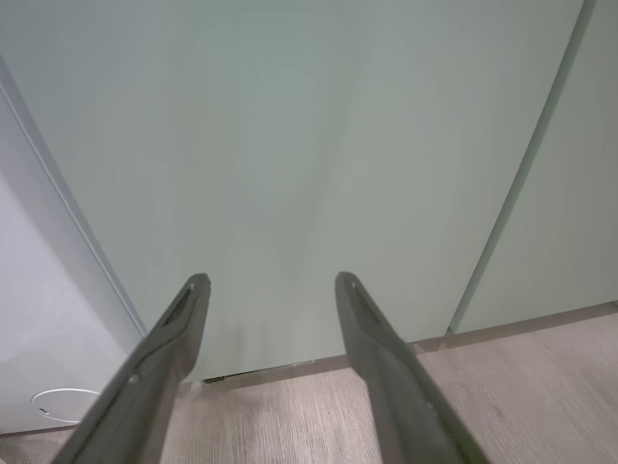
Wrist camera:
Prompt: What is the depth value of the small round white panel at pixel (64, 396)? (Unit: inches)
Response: Around 14.8 inches.

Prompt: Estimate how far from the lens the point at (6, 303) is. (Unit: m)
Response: Approximately 0.268 meters.

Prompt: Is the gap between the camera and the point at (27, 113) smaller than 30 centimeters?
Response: Yes.

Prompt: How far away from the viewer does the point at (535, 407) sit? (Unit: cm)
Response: It's roughly 51.4 centimeters from the lens.

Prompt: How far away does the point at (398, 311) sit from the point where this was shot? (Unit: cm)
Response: I'd estimate 44.8 centimeters.

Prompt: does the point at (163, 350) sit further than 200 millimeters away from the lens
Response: No.

